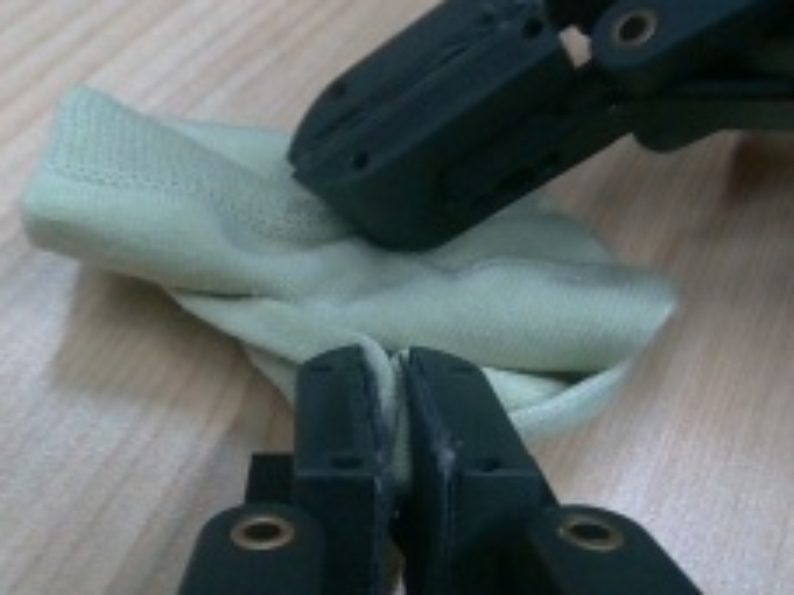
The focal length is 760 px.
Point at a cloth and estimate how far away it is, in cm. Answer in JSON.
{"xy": [166, 201], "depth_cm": 9.2}
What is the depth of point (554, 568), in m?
0.063
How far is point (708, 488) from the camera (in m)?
0.121
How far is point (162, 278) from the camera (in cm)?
9.8
